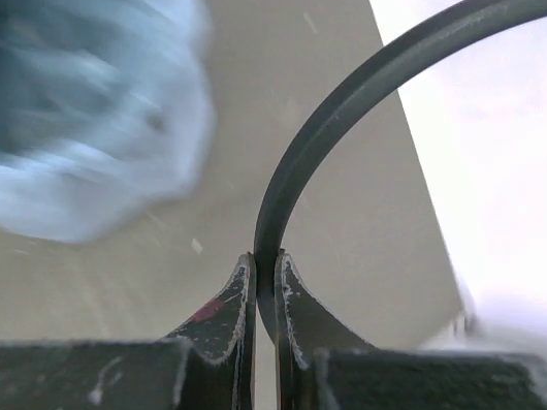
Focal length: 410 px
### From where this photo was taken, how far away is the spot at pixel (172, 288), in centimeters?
approx. 49.0 cm

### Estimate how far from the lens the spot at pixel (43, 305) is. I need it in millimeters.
approx. 431 mm

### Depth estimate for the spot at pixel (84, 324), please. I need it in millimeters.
approx. 447 mm

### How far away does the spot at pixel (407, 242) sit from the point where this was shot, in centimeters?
approx. 65.4 cm

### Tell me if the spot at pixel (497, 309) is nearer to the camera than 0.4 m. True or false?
false

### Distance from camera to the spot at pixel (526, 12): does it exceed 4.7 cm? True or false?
true

